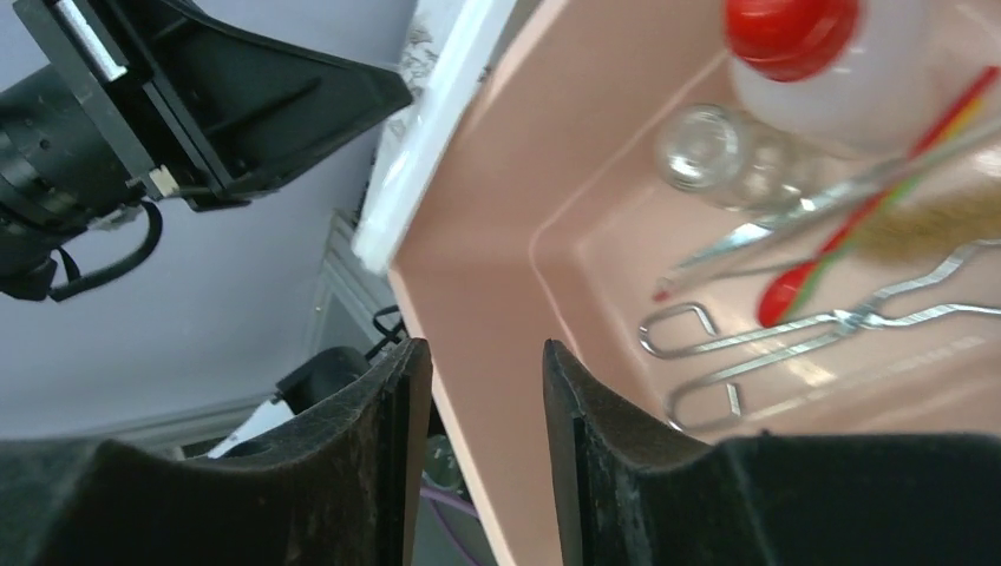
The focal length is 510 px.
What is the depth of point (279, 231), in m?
0.601
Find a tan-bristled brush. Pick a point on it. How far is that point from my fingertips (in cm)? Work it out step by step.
Where the fingertips would meet: at (485, 351), depth ≈ 14.9 cm
Tan-bristled brush: at (911, 232), depth ≈ 23.5 cm
Forward = object depth − fingertip depth = 23.5 − 14.9 = 8.6 cm
Right of the fingertips ≈ 19.5 cm
Down from the fingertips ≈ -4.4 cm
Distance = √(forward² + right² + down²) = √(8.6² + 19.5² + (-4.4)²) = 21.8 cm
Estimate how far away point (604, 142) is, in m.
0.280
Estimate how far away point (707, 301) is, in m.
0.307
